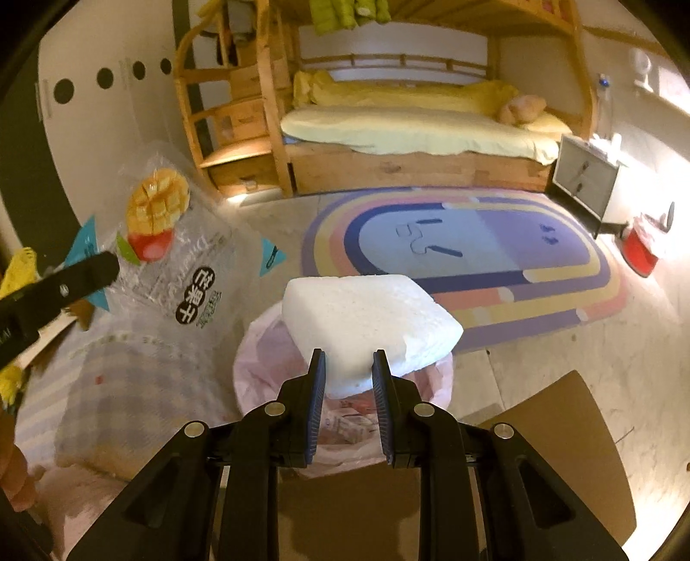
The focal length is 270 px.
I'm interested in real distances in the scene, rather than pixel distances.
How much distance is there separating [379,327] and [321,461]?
0.195m

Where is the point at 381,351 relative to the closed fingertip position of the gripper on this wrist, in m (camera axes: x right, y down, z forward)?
(0.013, -0.011, -0.016)

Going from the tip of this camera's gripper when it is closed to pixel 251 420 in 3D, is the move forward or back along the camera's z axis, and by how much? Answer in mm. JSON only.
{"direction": "back", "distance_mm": 59}

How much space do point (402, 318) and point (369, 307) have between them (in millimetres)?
19

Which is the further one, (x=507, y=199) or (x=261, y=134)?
(x=261, y=134)

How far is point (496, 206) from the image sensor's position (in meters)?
1.096

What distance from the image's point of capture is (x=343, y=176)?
1.196m

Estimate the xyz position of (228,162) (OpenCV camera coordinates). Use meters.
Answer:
(-0.660, -0.716, 1.224)

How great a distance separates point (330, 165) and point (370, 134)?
9.59 inches

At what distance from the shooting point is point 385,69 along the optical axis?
5.827ft

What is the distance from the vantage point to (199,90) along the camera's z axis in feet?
5.585

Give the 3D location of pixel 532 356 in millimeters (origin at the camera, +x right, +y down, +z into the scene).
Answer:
(484, 166, 565)

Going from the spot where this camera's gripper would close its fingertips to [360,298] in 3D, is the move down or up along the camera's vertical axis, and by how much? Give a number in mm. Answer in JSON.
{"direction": "up", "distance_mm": 34}

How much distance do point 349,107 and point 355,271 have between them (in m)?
1.224

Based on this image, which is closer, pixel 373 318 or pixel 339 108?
pixel 373 318

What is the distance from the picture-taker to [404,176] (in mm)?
1198

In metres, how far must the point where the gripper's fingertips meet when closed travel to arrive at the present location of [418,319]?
0.049

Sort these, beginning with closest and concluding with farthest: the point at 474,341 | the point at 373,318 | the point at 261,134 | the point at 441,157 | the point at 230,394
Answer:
the point at 373,318
the point at 230,394
the point at 474,341
the point at 441,157
the point at 261,134

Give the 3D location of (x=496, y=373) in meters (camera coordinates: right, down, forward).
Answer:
(0.358, 0.194, 0.552)

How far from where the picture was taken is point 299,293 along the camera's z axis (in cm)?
14.3

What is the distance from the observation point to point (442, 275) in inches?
31.40

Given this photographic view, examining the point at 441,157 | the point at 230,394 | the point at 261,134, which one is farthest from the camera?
the point at 261,134

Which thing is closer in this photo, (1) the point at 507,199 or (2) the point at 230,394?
(2) the point at 230,394

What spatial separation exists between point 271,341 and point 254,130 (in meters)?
1.450

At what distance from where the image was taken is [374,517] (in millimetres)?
173

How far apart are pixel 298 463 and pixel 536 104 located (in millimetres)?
2097

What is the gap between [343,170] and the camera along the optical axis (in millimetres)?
1171
